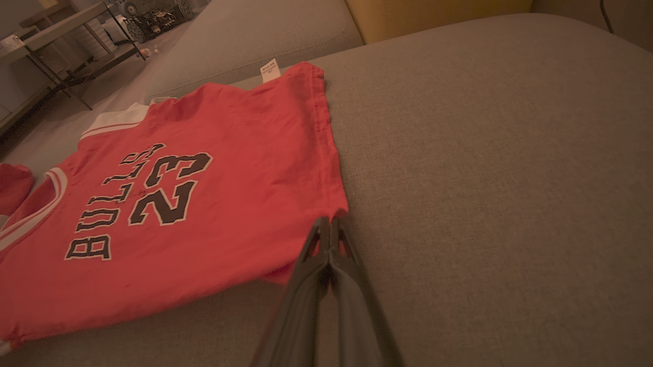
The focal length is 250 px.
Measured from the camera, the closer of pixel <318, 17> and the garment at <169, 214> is the garment at <169, 214>.
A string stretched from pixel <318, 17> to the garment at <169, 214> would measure 586mm.
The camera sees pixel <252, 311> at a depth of 175mm.
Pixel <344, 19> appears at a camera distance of 579mm.
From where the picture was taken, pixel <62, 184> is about 318mm away.
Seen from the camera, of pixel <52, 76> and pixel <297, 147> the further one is pixel <52, 76>.
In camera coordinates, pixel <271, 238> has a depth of 176mm.
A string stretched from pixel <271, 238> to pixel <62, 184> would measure 345mm.
